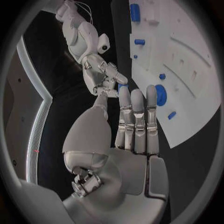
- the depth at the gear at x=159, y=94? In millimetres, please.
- It's 170mm away.
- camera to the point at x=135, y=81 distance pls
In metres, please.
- 0.345m or so.
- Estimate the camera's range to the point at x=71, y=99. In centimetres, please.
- Its depth is about 110.3cm.
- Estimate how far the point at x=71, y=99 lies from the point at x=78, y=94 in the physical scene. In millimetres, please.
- approx 181mm
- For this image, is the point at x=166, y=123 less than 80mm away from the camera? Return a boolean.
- false
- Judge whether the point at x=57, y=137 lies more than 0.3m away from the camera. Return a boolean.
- true
